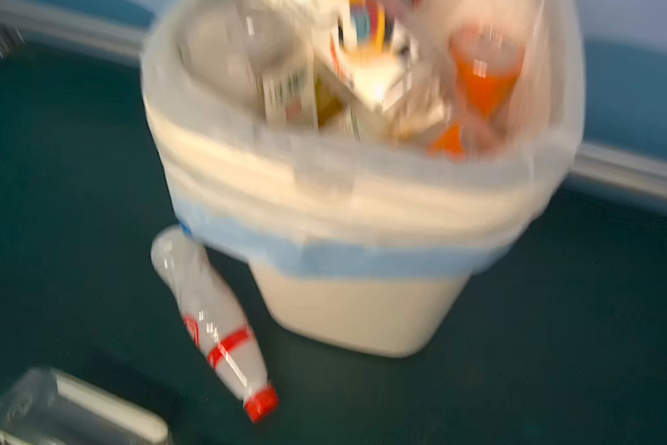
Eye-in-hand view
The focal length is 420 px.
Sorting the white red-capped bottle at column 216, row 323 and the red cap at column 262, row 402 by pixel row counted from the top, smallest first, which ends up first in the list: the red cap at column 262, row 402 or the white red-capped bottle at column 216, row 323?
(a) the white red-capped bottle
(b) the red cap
a
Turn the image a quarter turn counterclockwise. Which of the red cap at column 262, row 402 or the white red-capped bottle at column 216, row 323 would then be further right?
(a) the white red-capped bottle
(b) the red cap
b
